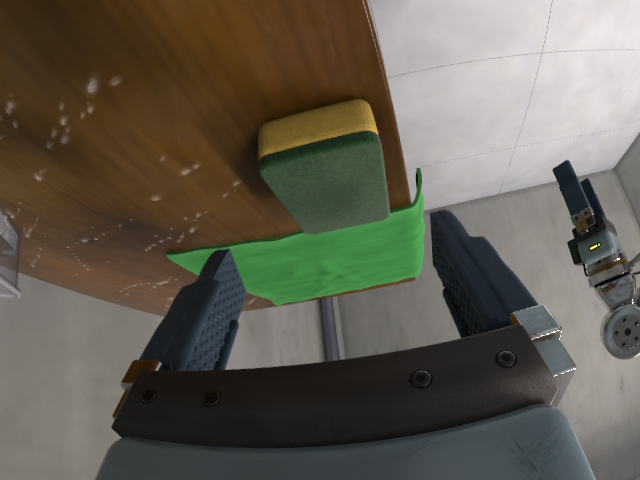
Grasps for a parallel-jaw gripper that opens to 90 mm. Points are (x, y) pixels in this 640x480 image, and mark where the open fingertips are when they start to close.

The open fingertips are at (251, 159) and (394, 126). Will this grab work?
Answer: Yes

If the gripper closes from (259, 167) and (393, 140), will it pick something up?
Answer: Yes

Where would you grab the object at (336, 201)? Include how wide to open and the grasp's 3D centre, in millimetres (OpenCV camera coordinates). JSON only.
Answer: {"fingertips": [[255, 161], [392, 123]], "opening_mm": 84, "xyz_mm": [0, -57, 182]}

